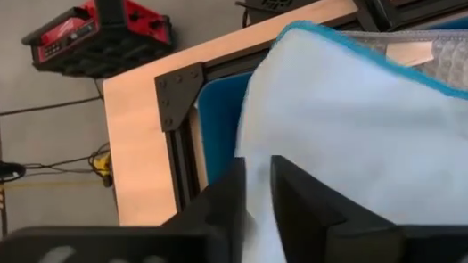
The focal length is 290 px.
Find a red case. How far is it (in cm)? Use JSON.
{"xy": [102, 31], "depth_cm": 106.8}
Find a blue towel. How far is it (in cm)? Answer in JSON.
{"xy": [360, 134], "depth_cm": 15.9}
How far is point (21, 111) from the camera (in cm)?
199.9
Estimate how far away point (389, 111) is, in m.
0.16
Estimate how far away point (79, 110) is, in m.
1.71
